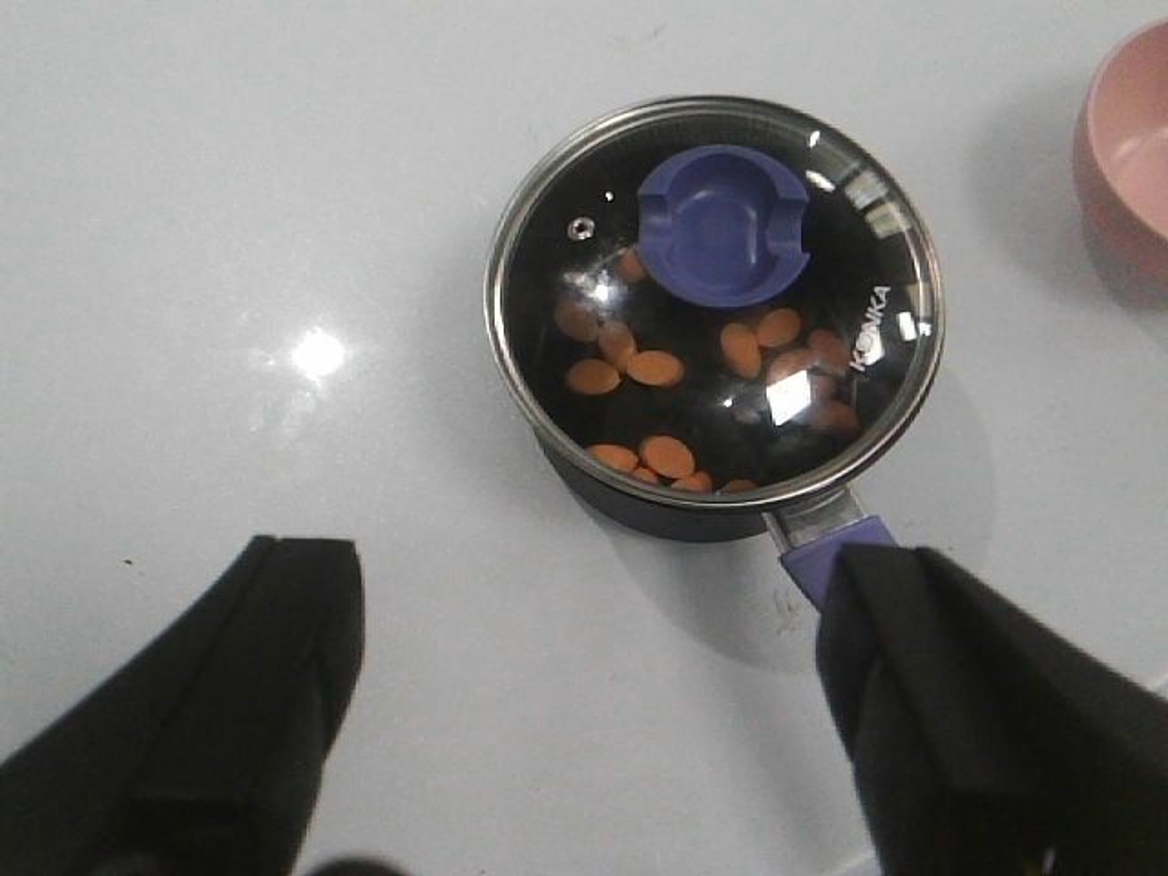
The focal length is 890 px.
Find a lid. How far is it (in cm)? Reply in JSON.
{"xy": [716, 283], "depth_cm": 28.9}
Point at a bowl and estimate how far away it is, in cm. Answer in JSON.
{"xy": [1121, 135], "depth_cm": 43.8}
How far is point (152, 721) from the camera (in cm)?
7.5
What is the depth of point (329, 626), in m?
0.093
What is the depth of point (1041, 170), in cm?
45.7
